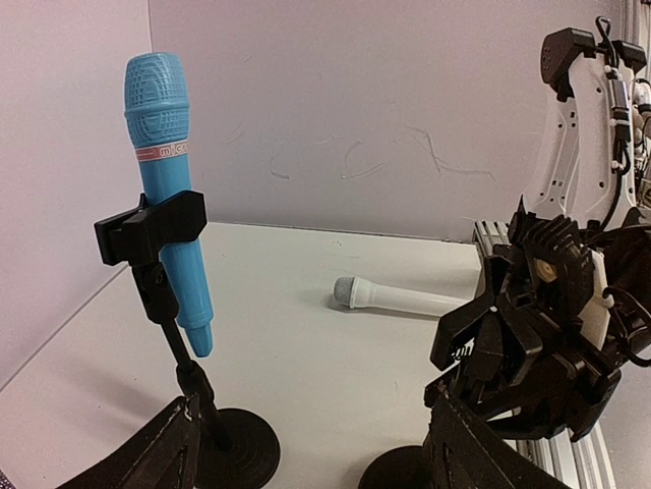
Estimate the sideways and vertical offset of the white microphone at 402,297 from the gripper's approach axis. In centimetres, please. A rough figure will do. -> Move 13 cm right and 21 cm down.
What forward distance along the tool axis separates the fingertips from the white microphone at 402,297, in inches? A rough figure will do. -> The white microphone at 402,297 is 14 in ahead.
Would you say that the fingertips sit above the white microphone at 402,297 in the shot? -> No.
